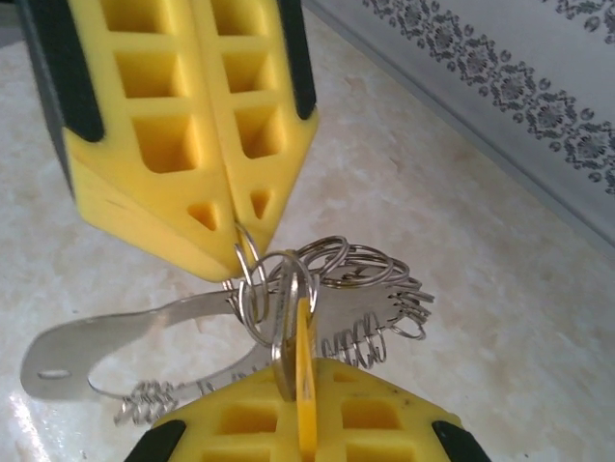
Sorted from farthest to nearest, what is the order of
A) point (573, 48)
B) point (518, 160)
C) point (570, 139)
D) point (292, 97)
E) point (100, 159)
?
point (518, 160)
point (570, 139)
point (573, 48)
point (292, 97)
point (100, 159)

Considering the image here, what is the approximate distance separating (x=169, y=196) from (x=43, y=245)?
1.463 ft

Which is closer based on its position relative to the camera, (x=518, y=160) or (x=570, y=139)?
(x=570, y=139)

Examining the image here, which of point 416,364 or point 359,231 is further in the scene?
point 359,231

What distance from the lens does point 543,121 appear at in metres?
0.485

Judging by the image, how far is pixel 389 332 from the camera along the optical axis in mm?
406

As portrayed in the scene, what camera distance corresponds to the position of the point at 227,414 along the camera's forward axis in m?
0.069

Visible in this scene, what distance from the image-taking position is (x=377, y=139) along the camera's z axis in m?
0.529

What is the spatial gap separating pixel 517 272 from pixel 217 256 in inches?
18.14

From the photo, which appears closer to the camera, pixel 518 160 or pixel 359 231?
pixel 359 231

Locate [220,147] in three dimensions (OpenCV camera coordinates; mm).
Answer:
(-17, -17, 76)

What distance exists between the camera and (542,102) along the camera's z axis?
47.3cm

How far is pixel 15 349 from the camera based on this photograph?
0.372 m

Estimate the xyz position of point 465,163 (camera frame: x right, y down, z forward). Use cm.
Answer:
(21.8, -9.2, 52.0)

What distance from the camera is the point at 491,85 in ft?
1.683

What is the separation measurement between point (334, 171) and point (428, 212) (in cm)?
13.0

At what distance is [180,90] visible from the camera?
2.87 inches

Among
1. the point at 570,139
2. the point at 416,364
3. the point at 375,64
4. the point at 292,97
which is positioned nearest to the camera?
the point at 292,97

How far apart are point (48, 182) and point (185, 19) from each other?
490mm

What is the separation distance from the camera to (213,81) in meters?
0.075

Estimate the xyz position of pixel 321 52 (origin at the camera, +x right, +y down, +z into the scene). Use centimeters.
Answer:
(2.3, -28.4, 60.5)

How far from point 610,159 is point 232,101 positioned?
1.739ft
